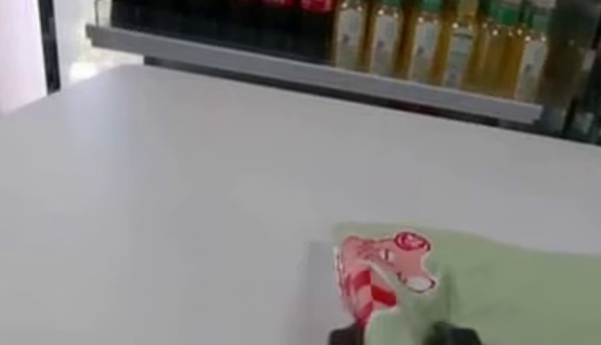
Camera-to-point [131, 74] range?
It's 552 mm away.
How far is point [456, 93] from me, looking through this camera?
Roughly 1001 mm.
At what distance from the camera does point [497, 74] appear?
Looks like 1011 mm.
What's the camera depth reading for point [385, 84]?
It's roughly 1015 mm from the lens.
